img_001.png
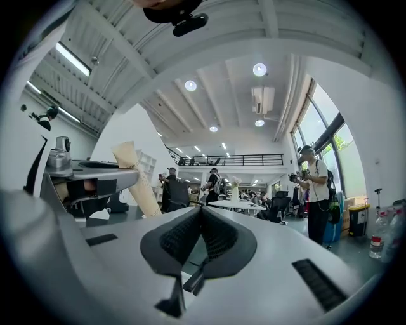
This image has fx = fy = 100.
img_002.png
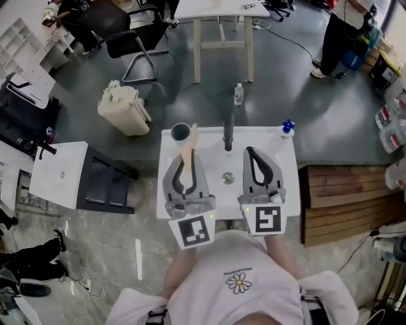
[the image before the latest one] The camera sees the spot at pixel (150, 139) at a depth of 3.54 m.
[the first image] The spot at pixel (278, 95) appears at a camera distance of 3.16 m.
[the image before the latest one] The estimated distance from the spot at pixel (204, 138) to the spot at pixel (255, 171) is 3.83 m.
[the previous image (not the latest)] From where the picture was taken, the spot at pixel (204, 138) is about 6.48 m away.
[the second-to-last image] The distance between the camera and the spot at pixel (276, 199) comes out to 1.78 m.
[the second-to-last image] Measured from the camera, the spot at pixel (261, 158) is 5.10 m away.
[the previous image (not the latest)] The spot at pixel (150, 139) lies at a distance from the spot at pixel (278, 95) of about 5.93 m.
